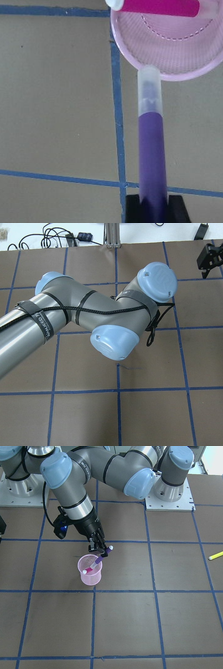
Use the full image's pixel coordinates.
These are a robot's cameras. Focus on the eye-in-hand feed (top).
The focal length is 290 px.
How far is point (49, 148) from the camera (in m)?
0.40
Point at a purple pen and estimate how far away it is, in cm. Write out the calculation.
Location: (149, 146)
Endpoints: (138, 162), (164, 161)
Size in the image = √((164 − 138)² + (162 − 161)²) = 26 px
True size ≈ 1.5 cm
Distance = focal length × true size ÷ size in the image = 290 × 1.5 ÷ 26 = 16.7 cm
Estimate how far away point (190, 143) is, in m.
0.35
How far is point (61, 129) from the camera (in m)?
0.38
